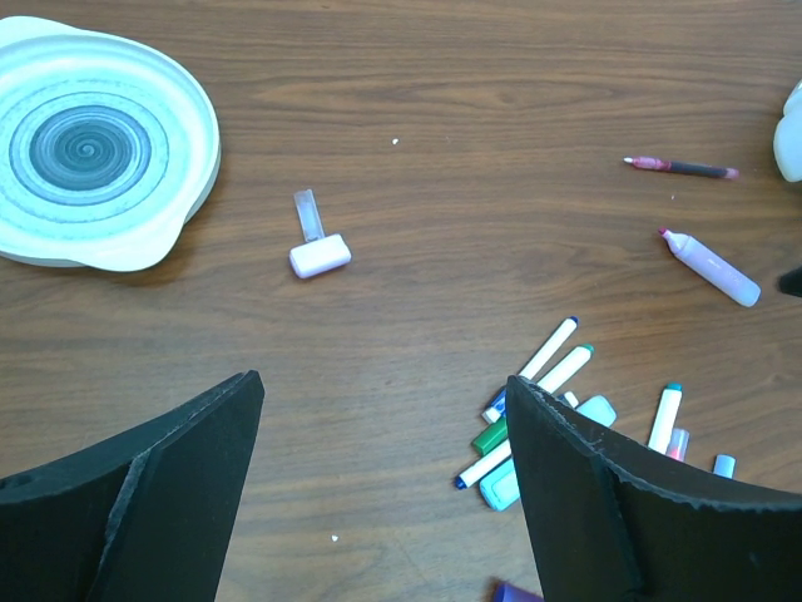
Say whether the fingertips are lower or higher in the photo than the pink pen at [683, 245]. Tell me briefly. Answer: The fingertips are lower in the photo.
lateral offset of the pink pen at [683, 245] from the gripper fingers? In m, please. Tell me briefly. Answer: 0.25 m to the right, roughly.
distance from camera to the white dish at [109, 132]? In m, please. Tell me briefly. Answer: It's about 0.36 m away.
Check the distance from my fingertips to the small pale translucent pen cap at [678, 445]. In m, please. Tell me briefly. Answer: Looks like 0.32 m.
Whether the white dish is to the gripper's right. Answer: no
